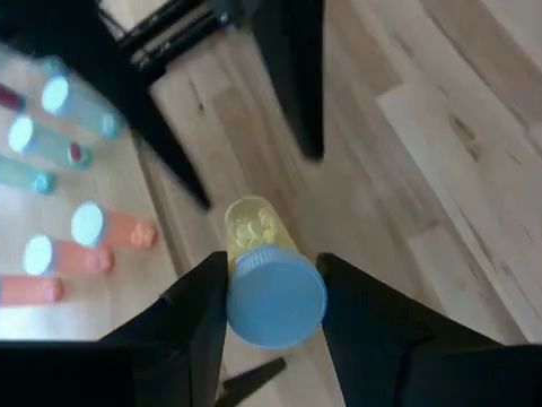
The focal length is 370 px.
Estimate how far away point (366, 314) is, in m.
0.073
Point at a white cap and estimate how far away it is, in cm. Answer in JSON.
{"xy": [88, 218], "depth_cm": 22.9}
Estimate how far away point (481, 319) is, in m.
0.311
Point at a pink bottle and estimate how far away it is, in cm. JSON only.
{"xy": [53, 256], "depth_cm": 23.8}
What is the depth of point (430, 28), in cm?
37.4
